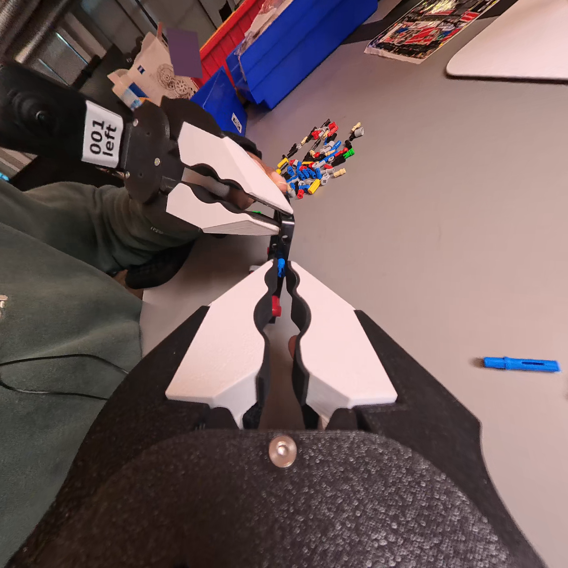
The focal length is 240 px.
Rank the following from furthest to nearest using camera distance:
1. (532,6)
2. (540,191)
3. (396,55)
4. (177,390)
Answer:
(396,55)
(532,6)
(540,191)
(177,390)

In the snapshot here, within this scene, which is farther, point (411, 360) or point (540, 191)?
point (540, 191)

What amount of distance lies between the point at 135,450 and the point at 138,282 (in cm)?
40.7

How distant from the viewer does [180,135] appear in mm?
168

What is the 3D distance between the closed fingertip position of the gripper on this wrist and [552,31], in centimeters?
28.7

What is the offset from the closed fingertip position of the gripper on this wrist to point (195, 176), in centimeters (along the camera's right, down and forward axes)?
(-7.3, -7.4, 4.4)

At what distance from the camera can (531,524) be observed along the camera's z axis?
0.285 ft

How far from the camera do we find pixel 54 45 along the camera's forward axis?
4.108 meters

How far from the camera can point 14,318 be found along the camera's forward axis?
8.06 inches

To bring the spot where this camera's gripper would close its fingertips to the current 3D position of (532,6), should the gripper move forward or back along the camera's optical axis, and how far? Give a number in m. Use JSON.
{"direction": "forward", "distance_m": 0.065}

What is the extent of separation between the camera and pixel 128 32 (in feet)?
14.547

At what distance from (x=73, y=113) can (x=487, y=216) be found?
10.75 inches

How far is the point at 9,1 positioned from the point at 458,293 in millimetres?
6182

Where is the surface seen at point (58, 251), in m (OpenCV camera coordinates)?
(-0.273, -0.040, 0.288)

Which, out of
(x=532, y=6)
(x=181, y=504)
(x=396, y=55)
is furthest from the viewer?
(x=396, y=55)

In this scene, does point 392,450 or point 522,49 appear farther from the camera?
point 522,49

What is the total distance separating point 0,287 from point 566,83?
0.473m

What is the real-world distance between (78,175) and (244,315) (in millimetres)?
1450

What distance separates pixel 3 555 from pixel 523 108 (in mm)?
439

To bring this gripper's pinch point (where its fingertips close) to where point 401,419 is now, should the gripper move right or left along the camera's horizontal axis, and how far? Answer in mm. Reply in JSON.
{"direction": "right", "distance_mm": 29}

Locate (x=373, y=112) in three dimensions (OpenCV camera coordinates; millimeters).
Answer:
(106, -204, 284)

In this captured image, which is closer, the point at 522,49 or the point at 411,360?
the point at 411,360

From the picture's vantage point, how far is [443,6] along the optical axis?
1.036 feet

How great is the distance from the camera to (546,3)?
20.9 cm

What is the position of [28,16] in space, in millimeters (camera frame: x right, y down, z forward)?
(-3804, -3994, 3553)

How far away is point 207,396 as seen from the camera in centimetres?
6.4

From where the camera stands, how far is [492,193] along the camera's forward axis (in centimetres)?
15.6
